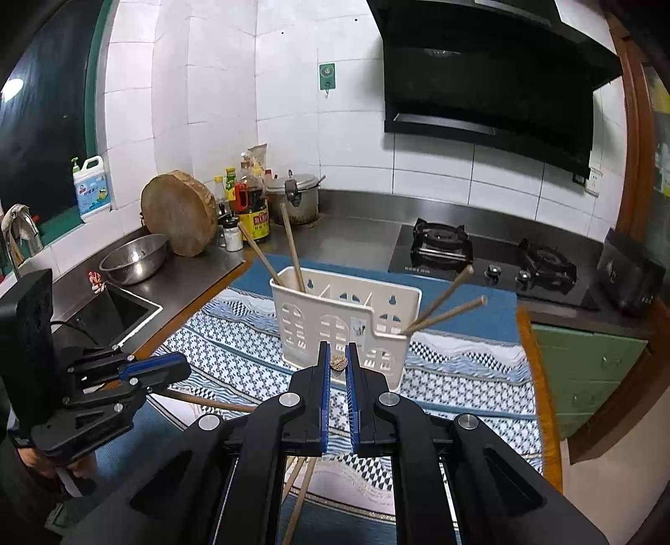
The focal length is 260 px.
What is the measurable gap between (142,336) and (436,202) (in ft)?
3.589

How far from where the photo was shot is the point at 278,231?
97.8 centimetres

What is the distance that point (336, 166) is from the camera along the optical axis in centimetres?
104.8

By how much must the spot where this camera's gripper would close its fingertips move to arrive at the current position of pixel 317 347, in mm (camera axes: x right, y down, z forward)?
(-23, 49, 220)

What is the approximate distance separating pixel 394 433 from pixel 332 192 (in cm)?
112.8

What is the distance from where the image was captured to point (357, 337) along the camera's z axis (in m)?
0.314

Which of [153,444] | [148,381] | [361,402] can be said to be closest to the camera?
[361,402]

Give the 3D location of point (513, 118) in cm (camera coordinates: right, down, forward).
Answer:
(65.6, -61.0, 62.1)

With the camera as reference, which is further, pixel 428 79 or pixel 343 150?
pixel 343 150

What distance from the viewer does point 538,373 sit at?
0.339m

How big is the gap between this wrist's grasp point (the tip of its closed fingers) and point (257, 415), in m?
0.064

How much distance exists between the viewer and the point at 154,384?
0.146 meters

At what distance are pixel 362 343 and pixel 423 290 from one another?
0.291m

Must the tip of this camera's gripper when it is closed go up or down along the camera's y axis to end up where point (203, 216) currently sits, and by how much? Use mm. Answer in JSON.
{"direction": "up", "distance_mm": 246}

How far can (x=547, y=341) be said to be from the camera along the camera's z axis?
536 millimetres

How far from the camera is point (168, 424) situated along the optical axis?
0.289m

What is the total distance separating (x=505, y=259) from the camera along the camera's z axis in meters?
0.770

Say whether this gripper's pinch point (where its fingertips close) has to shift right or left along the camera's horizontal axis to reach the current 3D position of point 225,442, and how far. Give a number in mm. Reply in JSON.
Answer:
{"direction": "left", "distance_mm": 33}

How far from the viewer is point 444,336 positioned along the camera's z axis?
0.442 m

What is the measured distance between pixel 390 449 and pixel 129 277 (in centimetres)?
88.2

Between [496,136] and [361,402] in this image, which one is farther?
[496,136]

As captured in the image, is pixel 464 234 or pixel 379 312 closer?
pixel 379 312

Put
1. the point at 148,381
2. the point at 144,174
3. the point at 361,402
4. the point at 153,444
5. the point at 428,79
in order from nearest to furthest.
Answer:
the point at 361,402
the point at 148,381
the point at 153,444
the point at 428,79
the point at 144,174

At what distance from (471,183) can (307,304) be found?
0.929 meters

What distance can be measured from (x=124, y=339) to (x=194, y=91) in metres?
0.861

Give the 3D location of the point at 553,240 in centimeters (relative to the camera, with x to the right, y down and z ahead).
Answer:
(96.1, -19.8, 80.8)

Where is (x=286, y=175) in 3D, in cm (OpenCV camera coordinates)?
(-22.5, -52.5, 113.8)
